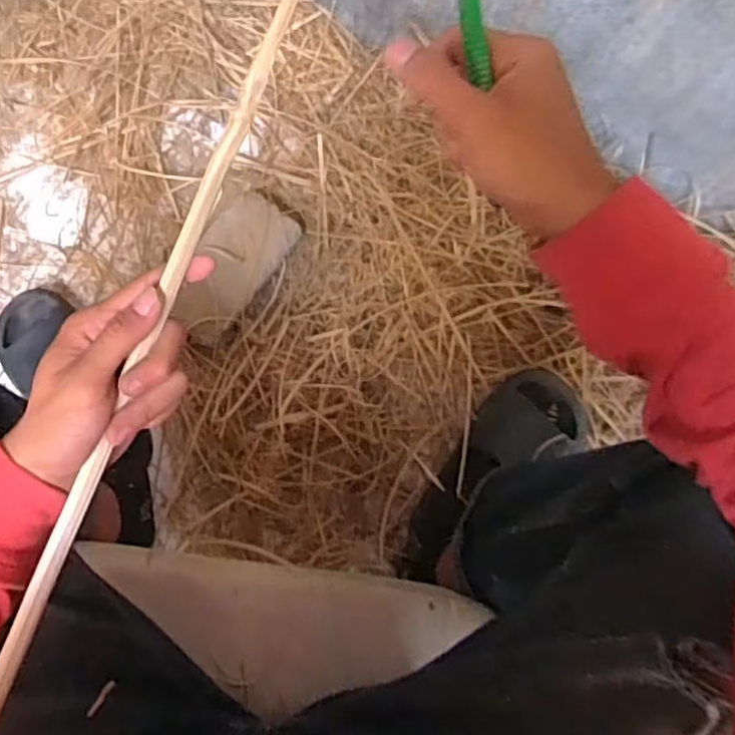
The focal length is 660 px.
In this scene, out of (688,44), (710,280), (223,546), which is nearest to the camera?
(710,280)

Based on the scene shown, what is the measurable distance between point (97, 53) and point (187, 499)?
66.5 cm

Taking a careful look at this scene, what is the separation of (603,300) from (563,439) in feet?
1.74

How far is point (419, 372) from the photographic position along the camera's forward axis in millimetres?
917

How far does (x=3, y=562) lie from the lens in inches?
14.03

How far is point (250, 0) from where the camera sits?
919 millimetres

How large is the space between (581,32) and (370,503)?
61.3cm

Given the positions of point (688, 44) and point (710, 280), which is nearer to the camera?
point (710, 280)

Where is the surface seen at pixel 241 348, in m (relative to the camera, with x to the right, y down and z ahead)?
(-0.178, -0.030, 0.872)

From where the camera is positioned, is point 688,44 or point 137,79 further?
point 137,79

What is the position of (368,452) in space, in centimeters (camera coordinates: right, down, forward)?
(-1.3, 9.9, 88.3)

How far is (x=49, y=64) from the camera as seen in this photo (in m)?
0.88

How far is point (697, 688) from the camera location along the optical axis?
41.3 cm

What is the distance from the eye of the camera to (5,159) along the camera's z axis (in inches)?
34.13

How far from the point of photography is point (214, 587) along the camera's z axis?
0.62 m

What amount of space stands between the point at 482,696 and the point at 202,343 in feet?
1.66

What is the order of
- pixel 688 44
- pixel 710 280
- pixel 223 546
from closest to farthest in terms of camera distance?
pixel 710 280 → pixel 688 44 → pixel 223 546

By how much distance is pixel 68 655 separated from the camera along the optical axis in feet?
1.54

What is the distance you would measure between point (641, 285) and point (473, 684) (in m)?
0.30

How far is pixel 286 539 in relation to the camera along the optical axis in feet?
2.82

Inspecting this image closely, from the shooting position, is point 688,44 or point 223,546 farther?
point 223,546

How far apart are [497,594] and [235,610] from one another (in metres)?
0.24

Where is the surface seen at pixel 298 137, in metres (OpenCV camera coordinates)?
(-0.110, -0.346, 0.945)
